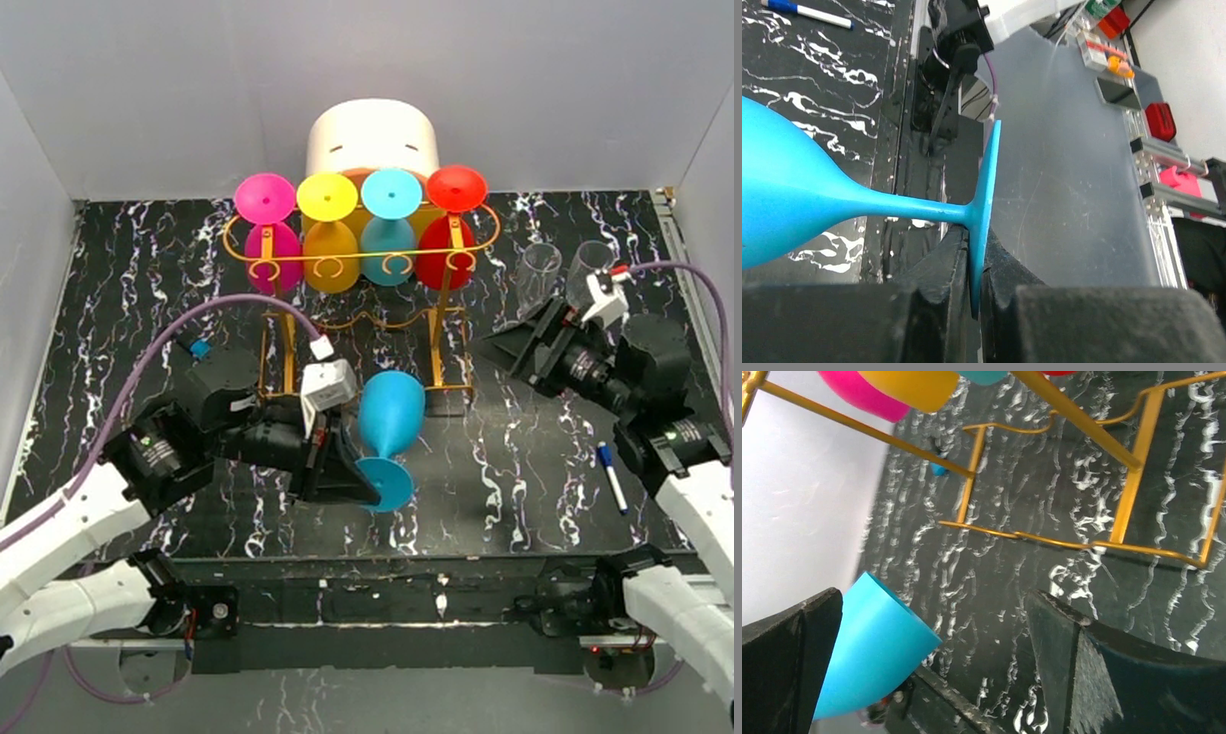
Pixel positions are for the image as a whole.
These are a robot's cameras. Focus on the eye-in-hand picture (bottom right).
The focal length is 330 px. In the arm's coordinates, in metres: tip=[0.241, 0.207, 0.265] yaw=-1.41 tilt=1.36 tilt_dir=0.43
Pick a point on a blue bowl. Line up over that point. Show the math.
Blue bowl: at (871, 647)
Where the gripper would land: (1149, 633)
Error right in the picture ~ -0.092 m
Error up in the picture ~ -0.017 m
Picture right, in the arm's axes = (cos(yaw), sin(yaw)) = (cos(-1.41), sin(-1.41)) = (0.160, -0.987)
Picture up, in the arm's axes = (-sin(yaw), cos(yaw)) = (0.987, 0.160)
Move = error right * picture right + error up * picture up = -0.092 * (0.160, -0.987) + (-0.017) * (0.987, 0.160) = (-0.031, 0.088) m
Target = tip + move = (0.241, 0.207) + (-0.031, 0.088) = (0.210, 0.295) m
Length of the move = sqrt((-0.031)**2 + 0.088**2) = 0.093 m
Lined up already (within 0.02 m)? 0.093 >= 0.02, so no
